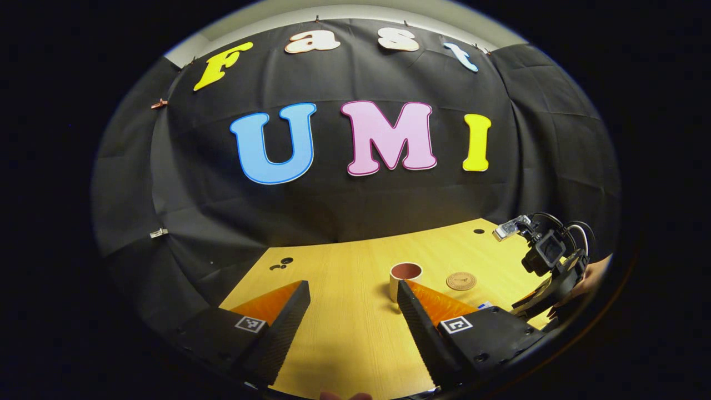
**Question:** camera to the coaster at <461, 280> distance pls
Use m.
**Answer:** 0.395

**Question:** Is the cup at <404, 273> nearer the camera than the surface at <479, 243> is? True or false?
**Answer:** True

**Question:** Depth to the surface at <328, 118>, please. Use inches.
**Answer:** 21.0

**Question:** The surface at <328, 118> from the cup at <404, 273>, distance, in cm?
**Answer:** 58.4

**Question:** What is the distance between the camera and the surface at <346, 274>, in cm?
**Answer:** 51.3

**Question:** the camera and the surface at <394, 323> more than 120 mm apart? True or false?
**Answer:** True

